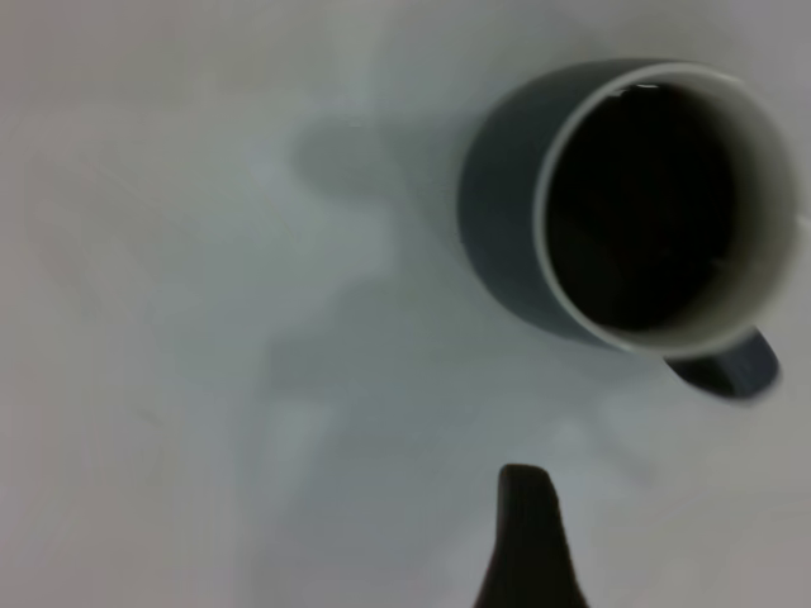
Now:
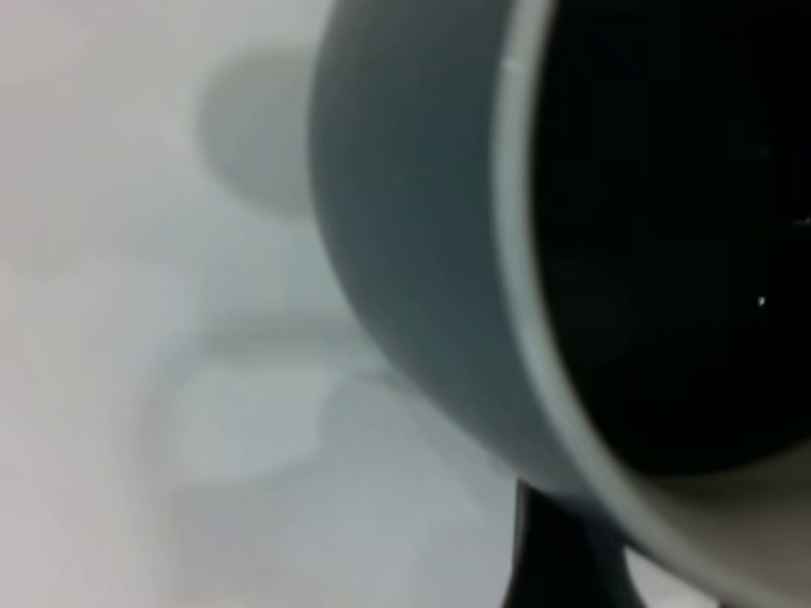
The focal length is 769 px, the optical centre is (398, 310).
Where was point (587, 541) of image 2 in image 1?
on the gripper
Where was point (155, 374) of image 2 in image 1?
[367, 267]
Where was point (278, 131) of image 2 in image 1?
[379, 128]
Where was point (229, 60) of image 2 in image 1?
[346, 105]
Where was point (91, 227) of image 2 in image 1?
[315, 208]
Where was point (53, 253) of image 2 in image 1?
[303, 226]
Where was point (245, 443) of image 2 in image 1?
[421, 286]
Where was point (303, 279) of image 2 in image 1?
[417, 194]
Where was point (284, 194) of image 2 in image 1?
[393, 157]
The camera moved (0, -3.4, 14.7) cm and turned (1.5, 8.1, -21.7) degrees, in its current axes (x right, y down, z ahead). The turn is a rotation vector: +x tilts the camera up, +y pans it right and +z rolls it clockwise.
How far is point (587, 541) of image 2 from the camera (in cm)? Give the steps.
In image 1: it moves with the camera, so can't triangulate
Depth ≈ 10.0 cm
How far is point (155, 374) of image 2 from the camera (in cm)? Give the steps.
In image 1: (367, 267)
Lens distortion: small
Without the rotation = (367, 267) rotated by (-1.5, -8.1, 21.7) degrees = (274, 257)
Shift in x = 274 - 155 = 119 px
Pixels from centre = 274 - 398 = -124 px
Depth = (focal length × move right - pixels from centre × move ahead) / shift = (769 × 0 - (-124) × 14.7) / 119 = (0 - (-1822.8)) / 119 = 1822.8 / 119 = 15.3 cm
